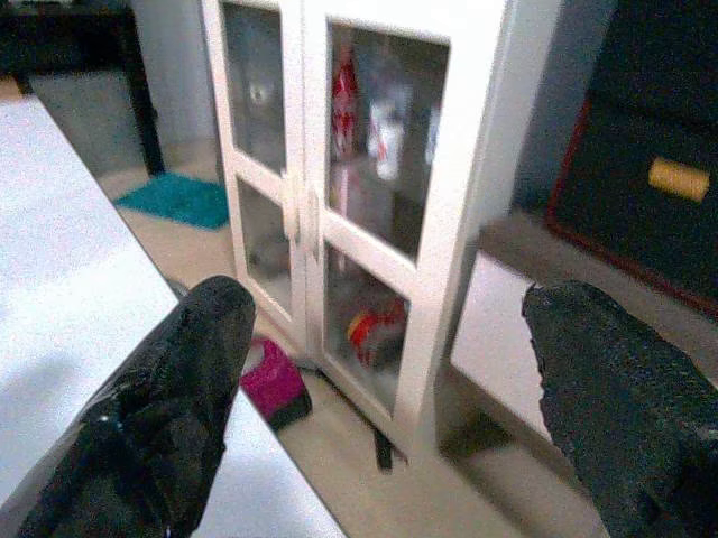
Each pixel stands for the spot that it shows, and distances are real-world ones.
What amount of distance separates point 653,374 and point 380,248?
68.0 centimetres

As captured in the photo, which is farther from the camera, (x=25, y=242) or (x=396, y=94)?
(x=396, y=94)

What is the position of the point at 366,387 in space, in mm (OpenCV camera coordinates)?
(18, 256, 950)

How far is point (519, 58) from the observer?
1.651 ft

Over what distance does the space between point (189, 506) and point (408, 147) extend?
66.4 centimetres

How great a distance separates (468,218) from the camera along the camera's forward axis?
589 mm

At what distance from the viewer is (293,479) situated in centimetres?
18.9

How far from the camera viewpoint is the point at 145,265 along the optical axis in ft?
1.011

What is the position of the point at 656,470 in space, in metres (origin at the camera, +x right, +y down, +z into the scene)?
(0.041, 0.028, 0.062)

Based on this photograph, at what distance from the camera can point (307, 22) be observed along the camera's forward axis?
0.710 meters

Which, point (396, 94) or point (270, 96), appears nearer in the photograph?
point (396, 94)

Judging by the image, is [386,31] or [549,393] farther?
[386,31]

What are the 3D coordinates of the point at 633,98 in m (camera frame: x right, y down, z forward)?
(0.270, -0.163, 0.447)

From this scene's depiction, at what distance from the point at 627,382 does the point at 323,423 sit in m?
0.990

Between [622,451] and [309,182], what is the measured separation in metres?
0.806

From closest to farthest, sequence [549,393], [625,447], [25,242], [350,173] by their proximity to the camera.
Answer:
1. [625,447]
2. [549,393]
3. [25,242]
4. [350,173]

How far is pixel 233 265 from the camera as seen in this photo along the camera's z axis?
1.466 metres

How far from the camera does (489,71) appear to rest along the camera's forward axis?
1.610ft

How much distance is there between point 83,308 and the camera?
0.273 m

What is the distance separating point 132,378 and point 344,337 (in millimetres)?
941

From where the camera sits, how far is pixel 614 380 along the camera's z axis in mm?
70

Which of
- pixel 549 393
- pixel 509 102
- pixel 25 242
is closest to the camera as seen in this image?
pixel 549 393
